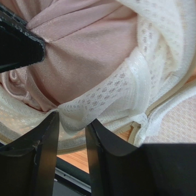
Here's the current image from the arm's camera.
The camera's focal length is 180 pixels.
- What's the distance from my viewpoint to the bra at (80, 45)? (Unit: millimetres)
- 94 mm
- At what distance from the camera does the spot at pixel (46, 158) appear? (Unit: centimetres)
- 8.1 cm
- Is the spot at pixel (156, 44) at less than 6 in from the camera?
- Yes
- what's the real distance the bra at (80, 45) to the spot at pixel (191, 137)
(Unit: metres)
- 0.139 m
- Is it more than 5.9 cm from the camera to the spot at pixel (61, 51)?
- Yes
